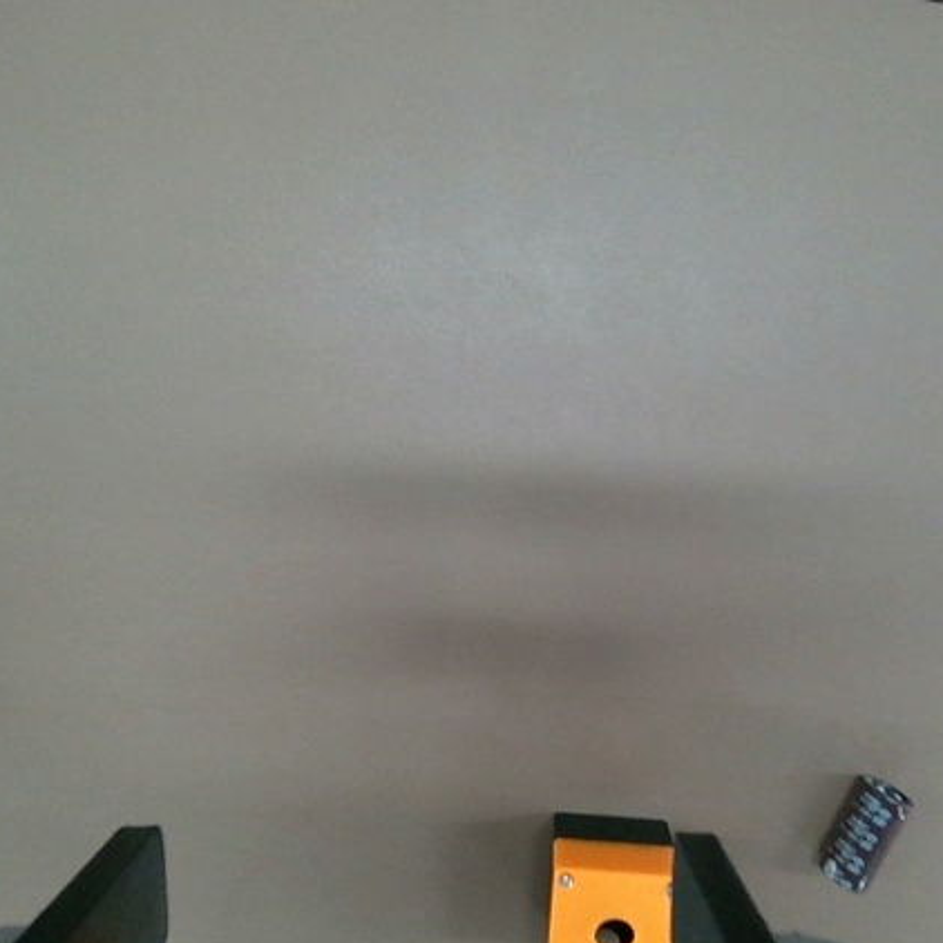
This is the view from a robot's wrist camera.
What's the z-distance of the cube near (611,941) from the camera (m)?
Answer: Approximately 0.486 m.
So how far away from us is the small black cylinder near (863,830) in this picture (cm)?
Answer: Estimated at 49.9 cm.
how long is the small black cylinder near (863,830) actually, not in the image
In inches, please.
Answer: 2.6 in, roughly.
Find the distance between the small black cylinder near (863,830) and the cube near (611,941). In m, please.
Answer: Around 0.160 m, point to point.
